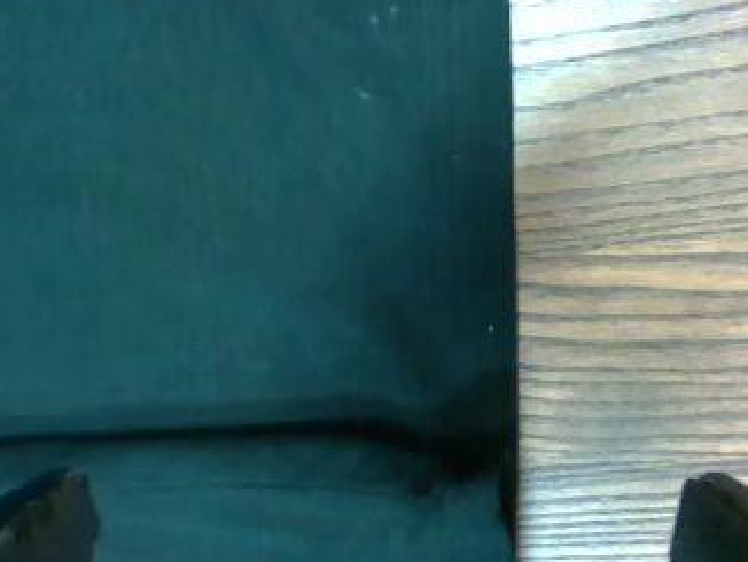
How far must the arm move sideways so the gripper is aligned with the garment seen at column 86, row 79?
That's 10.0cm left.
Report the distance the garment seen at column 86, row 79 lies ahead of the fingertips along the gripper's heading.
Approximately 17.3cm.
